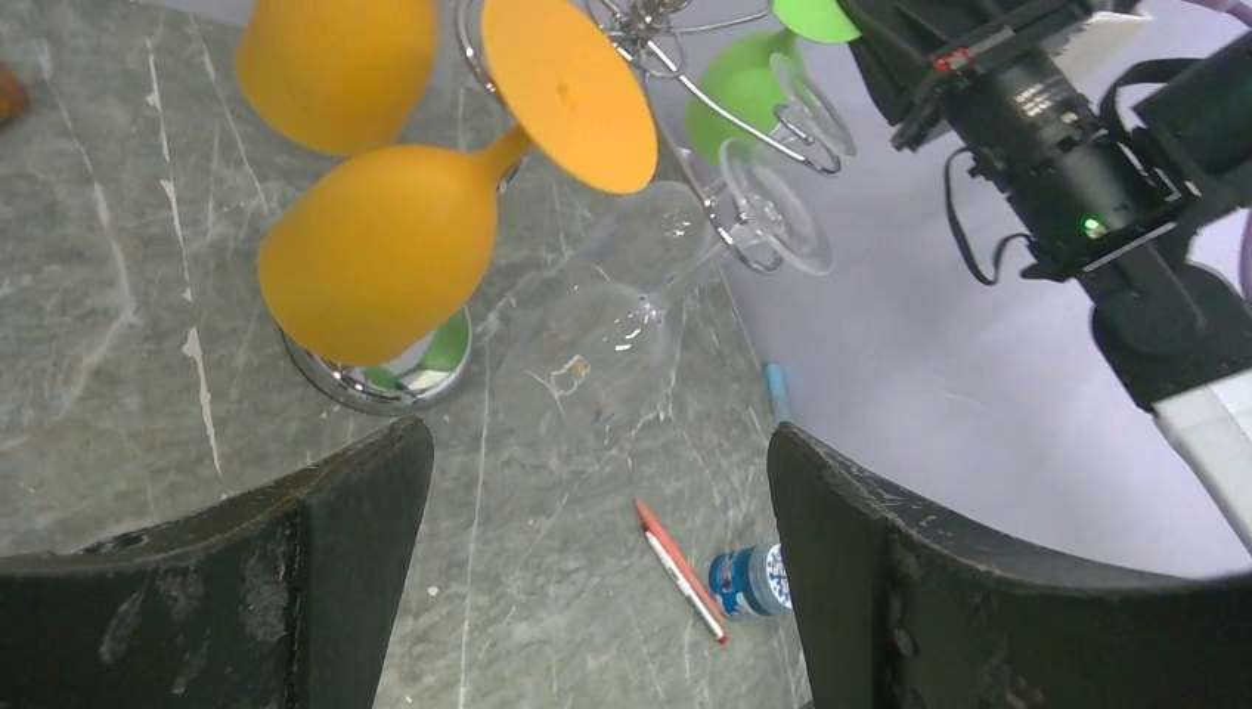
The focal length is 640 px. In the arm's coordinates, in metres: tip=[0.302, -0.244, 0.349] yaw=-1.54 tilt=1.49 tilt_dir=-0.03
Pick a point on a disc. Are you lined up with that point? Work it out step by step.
Disc: pixel (567, 84)
Where the gripper would land, going straight down: (247, 629)
Offset right in the image ~ -0.018 m, after correcting for the viewing angle (in raw pixels, the point is right of the landing spot)
Offset up in the image ~ 0.118 m
Image right, in the arm's axes = (cos(yaw), sin(yaw)) = (cos(-1.54), sin(-1.54)) = (0.031, -1.000)
Image up, in the arm's axes = (-sin(yaw), cos(yaw)) = (1.000, 0.031)
Move = offset right * image right + offset up * image up = -0.018 * (0.031, -1.000) + 0.118 * (1.000, 0.031) = (0.117, 0.022) m
Target = tip + move = (0.302, -0.244) + (0.117, 0.022) = (0.419, -0.222) m
Distance to move = sqrt(0.117**2 + 0.022**2) = 0.119 m
Lined up (within 0.02 m)? 0.119 >= 0.02, so no
